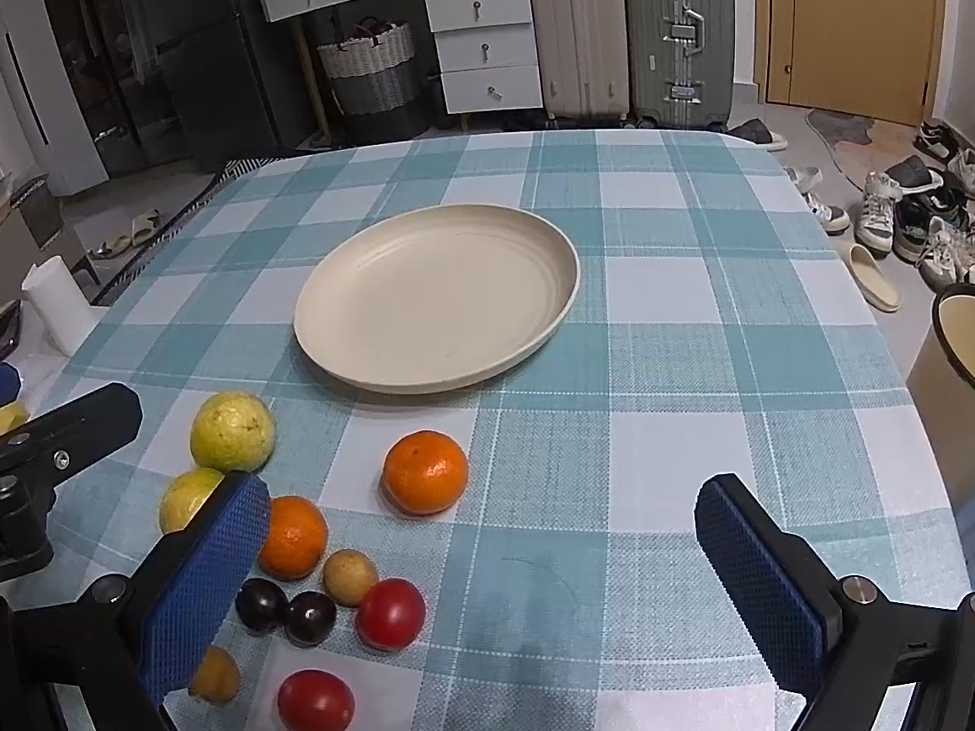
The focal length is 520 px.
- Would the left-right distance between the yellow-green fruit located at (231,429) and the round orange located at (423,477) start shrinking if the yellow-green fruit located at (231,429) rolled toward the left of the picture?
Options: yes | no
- no
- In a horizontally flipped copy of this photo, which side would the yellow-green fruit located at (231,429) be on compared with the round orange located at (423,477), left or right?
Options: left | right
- right
